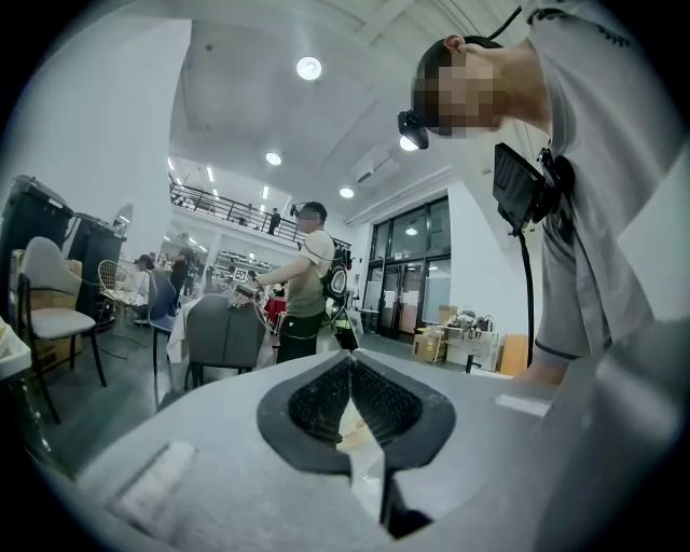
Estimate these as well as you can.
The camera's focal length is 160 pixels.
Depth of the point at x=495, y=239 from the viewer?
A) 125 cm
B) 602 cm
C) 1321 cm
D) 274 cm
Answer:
D) 274 cm
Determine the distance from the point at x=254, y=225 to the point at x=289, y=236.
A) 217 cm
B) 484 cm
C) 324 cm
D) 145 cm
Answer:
D) 145 cm
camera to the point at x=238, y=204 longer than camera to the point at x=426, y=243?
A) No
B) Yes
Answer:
B) Yes
